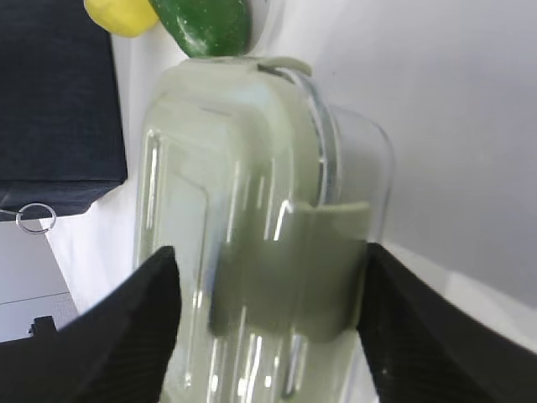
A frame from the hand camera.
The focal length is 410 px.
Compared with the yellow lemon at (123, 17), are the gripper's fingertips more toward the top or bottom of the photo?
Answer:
The gripper's fingertips are nearer the bottom of the photo than the yellow lemon at (123, 17).
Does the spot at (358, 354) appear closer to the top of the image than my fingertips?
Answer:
No.
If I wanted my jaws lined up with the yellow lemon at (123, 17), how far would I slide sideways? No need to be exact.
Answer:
The off-center distance of the yellow lemon at (123, 17) from the gripper centerline is 9 centimeters left.
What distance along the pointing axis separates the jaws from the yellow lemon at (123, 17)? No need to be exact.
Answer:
The forward offset of the yellow lemon at (123, 17) from the gripper's fingertips along the gripper's axis is 20 centimeters.
